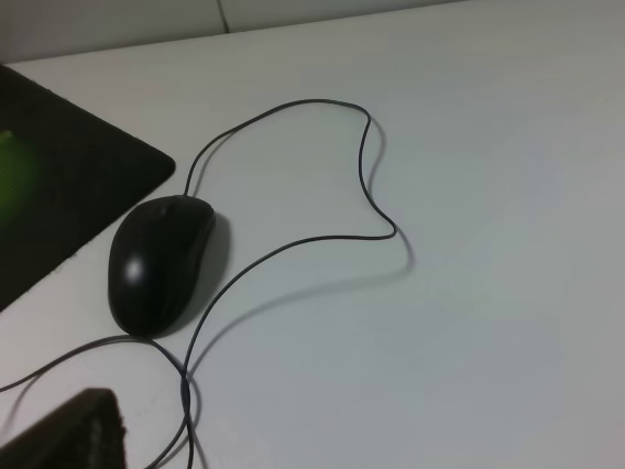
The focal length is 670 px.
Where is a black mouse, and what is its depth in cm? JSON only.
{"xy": [160, 241], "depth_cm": 44.9}
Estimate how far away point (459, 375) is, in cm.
41.0
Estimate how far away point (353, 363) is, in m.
0.42
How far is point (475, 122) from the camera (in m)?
0.56
